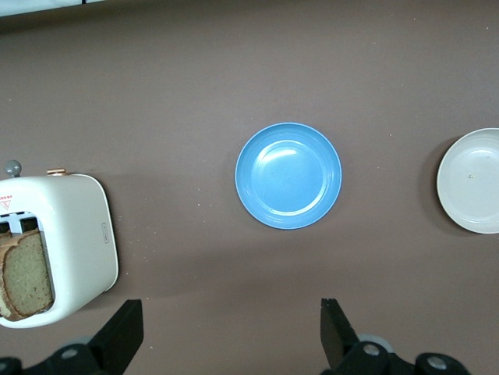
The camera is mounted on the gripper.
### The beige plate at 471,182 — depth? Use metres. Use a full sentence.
The beige plate at 471,182 lies at roughly 0.576 m from the camera.

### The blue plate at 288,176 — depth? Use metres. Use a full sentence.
The blue plate at 288,176 lies at roughly 0.580 m from the camera.

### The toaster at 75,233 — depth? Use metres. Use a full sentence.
The toaster at 75,233 lies at roughly 0.469 m from the camera.

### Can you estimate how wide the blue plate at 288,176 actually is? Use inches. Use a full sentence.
Edge to edge, the blue plate at 288,176 spans 7.9 in.

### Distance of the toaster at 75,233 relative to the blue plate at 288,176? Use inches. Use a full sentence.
A straight line from the blue plate at 288,176 to the toaster at 75,233 would be 14.8 in long.

